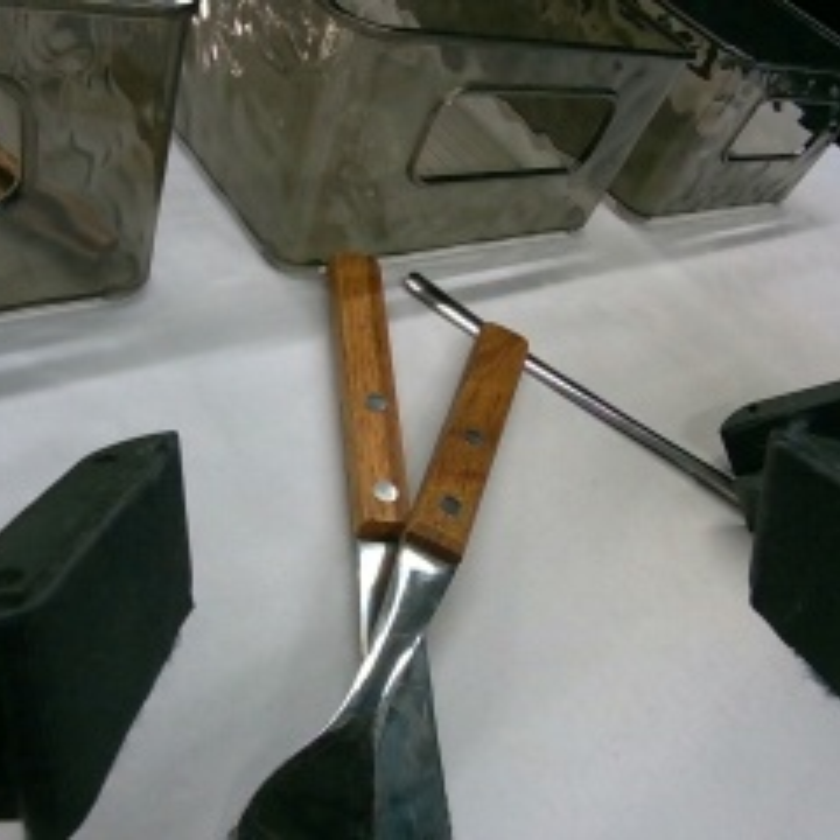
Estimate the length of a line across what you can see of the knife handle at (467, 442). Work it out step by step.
Physical size ~ 1.4 cm
Edge pixels: (441, 433), (494, 451)
Apparent size = sqrt((494 - 441)**2 + (451 - 433)**2) = 56 px
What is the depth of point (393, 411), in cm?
19.0
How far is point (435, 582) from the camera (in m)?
0.156
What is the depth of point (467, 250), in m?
0.271
